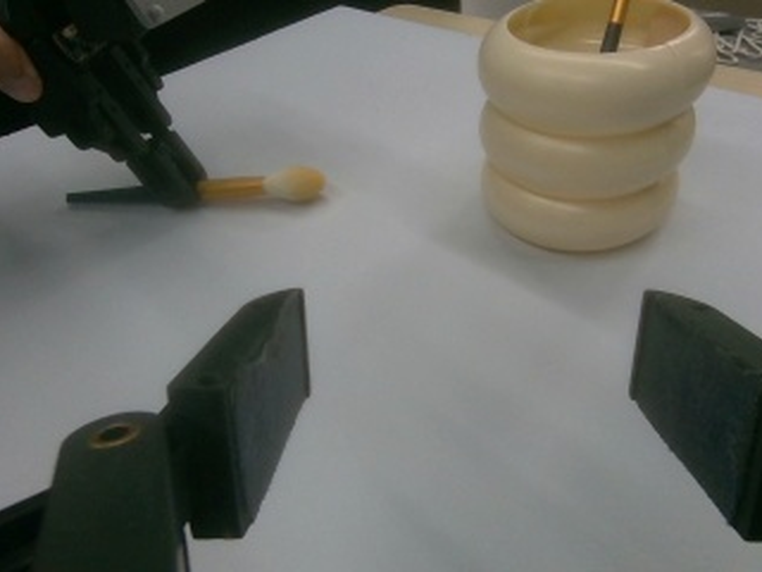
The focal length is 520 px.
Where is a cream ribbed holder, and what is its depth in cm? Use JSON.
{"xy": [586, 120], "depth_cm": 21.2}
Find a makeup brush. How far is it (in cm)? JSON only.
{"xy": [296, 184], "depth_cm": 31.2}
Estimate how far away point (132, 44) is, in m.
0.290
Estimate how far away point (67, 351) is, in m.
0.251
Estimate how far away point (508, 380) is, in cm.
21.7
